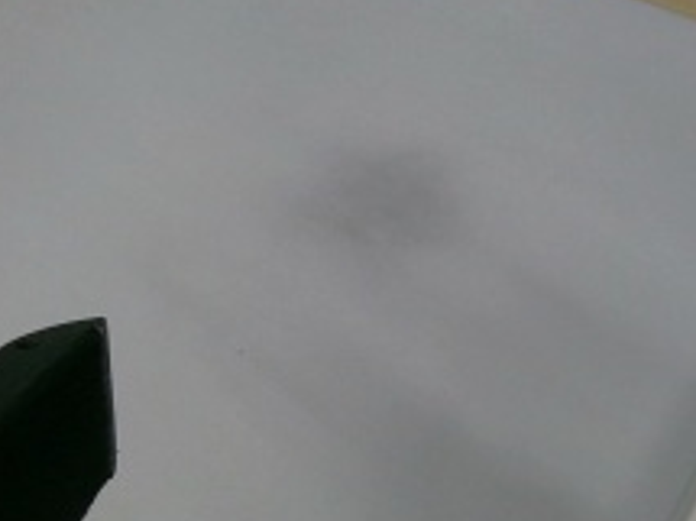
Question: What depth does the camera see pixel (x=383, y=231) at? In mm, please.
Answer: Approx. 281 millimetres

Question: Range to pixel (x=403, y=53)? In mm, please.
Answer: Approx. 336 millimetres

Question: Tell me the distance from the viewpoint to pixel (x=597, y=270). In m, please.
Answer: Approx. 0.259 metres

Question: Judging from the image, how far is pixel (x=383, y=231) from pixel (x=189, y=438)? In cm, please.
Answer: Approx. 10.8 centimetres

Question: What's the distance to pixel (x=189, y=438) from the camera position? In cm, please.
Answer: Approx. 24.4 centimetres

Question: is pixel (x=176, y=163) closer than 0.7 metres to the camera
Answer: Yes

